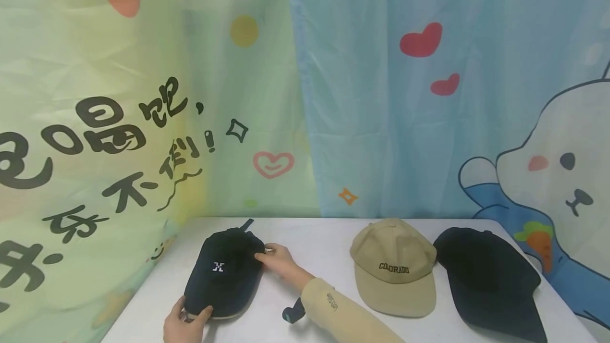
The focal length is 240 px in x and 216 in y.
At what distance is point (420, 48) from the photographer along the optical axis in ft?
1.599

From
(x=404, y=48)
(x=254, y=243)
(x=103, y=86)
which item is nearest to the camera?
(x=103, y=86)

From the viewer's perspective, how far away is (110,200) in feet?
1.646

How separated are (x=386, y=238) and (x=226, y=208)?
52.6cm

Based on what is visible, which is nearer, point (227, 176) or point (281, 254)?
point (281, 254)

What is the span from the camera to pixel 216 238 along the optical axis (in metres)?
0.628

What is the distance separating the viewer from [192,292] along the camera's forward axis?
552 mm

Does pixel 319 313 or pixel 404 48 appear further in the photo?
pixel 404 48

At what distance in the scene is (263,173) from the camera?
0.713m

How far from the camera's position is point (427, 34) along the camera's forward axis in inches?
18.66

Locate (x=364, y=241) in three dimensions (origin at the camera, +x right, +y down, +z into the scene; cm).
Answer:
(15.4, 20.1, 62.1)

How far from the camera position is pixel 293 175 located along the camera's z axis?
2.366 feet

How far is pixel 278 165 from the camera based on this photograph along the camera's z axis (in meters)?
0.702

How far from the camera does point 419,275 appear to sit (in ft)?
1.875

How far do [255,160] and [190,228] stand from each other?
0.379 meters

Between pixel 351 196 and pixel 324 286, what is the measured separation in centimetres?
33.0

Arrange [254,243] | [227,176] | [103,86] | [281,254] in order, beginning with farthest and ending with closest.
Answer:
[227,176]
[254,243]
[281,254]
[103,86]

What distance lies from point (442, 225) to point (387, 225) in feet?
0.775

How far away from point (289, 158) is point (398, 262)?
0.404m

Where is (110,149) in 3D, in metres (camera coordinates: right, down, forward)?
(-0.394, -0.051, 0.466)

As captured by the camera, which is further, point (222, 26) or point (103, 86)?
point (222, 26)

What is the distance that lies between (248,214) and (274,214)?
0.094 metres

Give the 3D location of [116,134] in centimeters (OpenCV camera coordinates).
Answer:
(-37.8, -8.2, 46.1)
